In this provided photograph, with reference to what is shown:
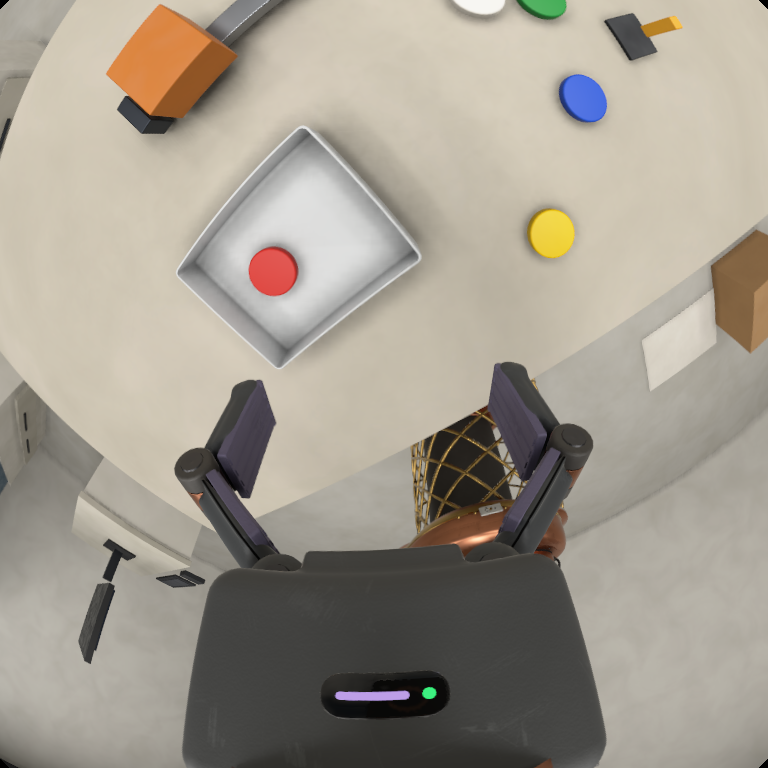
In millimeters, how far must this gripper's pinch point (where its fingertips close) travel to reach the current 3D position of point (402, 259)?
252

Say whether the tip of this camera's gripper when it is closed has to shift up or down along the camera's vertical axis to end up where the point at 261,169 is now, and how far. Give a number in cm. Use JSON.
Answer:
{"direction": "up", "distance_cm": 21.3}

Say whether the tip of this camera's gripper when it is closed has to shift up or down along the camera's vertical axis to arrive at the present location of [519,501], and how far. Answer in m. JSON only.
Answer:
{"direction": "down", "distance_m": 0.026}

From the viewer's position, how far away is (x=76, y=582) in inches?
67.70

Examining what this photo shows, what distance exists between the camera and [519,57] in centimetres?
19.4

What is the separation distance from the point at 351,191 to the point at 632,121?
0.362 metres

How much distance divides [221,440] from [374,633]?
3.24 inches

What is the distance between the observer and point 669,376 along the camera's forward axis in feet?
4.492

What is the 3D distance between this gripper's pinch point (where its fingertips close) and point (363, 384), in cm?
32.5

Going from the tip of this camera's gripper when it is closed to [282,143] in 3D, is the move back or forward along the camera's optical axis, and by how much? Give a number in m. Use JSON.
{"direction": "forward", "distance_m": 0.094}

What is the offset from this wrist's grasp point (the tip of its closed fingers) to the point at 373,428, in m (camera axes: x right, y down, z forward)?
(-0.015, 0.067, 0.377)

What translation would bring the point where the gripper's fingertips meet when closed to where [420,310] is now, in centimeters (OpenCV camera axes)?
(4.7, -9.4, 25.3)

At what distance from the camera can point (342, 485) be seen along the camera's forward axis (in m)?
1.936

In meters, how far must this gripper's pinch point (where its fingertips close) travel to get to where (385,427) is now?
0.380

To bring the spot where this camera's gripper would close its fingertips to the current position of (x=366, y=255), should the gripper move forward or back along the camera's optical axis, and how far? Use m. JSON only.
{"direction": "forward", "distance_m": 0.208}

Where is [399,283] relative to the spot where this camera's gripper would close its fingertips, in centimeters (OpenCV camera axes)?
(2.0, -12.2, 23.2)

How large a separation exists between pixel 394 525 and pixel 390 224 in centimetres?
228.1

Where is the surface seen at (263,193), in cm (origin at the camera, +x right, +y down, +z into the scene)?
(-13.3, -21.0, 29.7)

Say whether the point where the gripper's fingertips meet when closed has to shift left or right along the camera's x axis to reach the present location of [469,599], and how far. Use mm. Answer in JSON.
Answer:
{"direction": "right", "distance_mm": 16}

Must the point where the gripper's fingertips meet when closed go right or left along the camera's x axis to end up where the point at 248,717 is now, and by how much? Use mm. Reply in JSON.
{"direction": "left", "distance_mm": 19}
